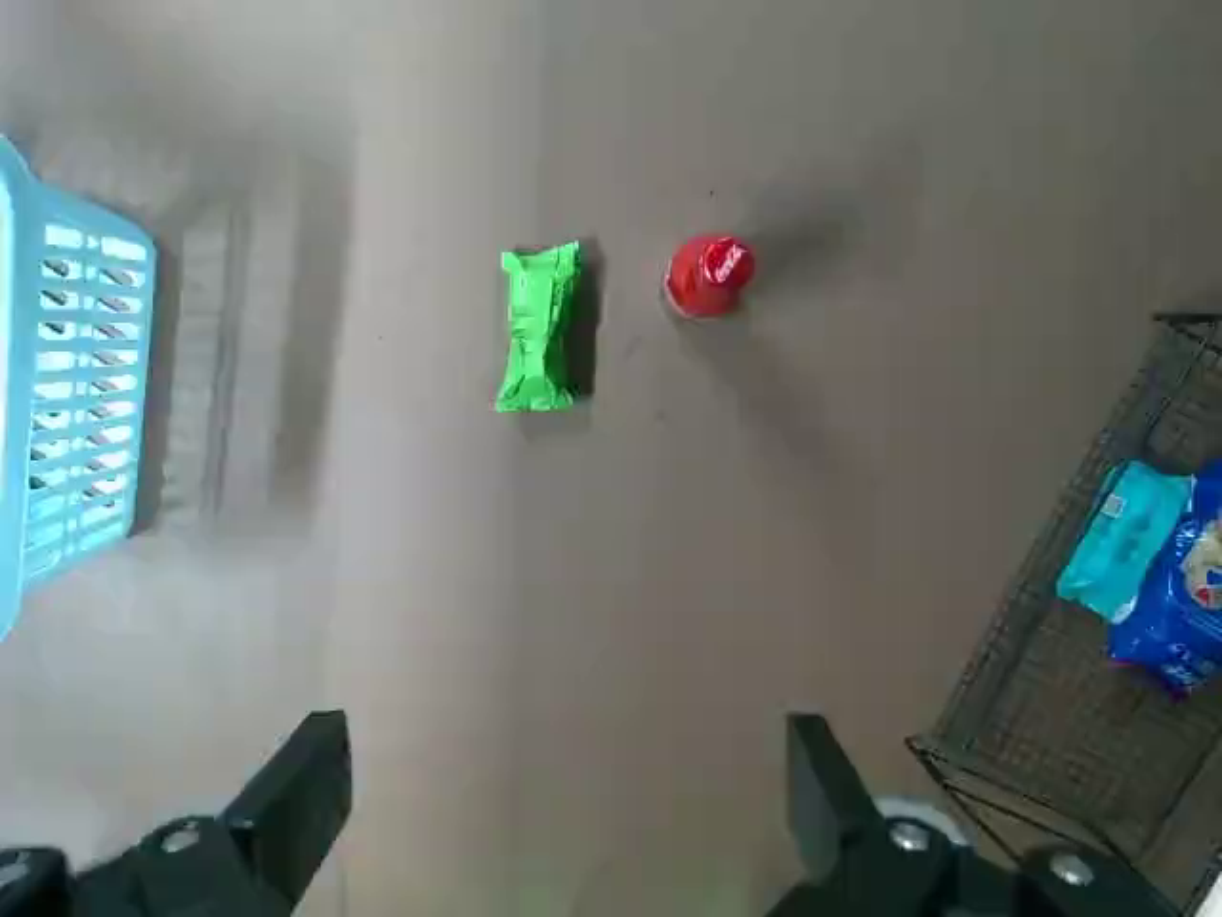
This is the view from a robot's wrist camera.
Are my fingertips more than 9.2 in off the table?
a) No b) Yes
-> b
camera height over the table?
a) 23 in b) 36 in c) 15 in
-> a
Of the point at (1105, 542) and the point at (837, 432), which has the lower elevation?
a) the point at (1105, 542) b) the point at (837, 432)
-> b
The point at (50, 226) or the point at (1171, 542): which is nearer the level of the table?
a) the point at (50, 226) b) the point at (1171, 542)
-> b
